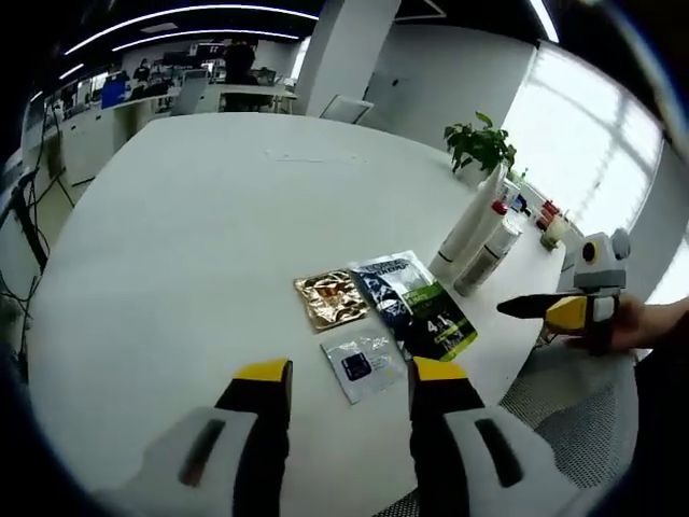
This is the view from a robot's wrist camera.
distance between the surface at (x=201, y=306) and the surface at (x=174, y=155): 42.5 cm.
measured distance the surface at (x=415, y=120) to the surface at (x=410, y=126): 11.9 cm.
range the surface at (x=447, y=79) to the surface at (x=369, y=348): 323.0 cm.
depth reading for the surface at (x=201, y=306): 18.0 cm.
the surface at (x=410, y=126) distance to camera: 269.8 cm.
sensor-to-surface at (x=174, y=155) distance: 36.7 cm.
